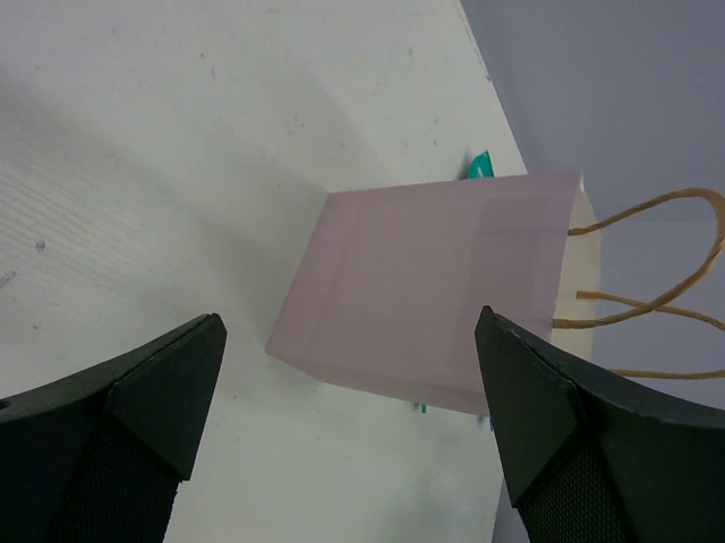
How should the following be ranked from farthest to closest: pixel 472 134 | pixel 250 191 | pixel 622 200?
pixel 622 200
pixel 472 134
pixel 250 191

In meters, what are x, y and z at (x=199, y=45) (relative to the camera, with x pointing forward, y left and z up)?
(0.276, 0.107, 0.145)

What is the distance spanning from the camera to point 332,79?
1.234 ft

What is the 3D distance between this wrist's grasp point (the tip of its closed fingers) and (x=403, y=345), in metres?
0.13

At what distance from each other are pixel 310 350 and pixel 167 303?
0.325ft

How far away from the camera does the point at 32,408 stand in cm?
7.0

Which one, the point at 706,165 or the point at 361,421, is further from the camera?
the point at 706,165

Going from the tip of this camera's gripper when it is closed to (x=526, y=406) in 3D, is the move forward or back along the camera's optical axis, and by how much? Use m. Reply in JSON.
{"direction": "back", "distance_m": 0.043}

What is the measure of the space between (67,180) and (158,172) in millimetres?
49

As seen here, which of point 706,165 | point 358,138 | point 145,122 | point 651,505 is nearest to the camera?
point 651,505

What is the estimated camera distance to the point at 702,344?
0.80 m

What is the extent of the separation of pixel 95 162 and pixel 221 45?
0.12 m

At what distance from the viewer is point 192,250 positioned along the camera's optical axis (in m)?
0.28

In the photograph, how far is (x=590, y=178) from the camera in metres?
0.87

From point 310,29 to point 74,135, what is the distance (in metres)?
0.21

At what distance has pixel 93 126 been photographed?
23.0 cm

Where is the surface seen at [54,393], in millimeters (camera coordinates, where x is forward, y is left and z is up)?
(81, 58, -22)

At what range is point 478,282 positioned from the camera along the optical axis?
0.856 ft

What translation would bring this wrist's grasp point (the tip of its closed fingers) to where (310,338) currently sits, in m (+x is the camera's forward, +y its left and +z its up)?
(0.167, 0.034, -0.021)

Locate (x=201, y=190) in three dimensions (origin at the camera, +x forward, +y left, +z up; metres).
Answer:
(0.283, 0.109, 0.054)

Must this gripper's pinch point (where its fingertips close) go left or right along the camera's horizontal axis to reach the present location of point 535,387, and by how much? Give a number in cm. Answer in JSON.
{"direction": "right", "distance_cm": 4.6}

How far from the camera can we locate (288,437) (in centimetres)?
35.5

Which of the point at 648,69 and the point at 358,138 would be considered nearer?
the point at 358,138

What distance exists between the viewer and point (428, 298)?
0.908ft

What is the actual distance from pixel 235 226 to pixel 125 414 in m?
0.23

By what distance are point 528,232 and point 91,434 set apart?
0.24 meters
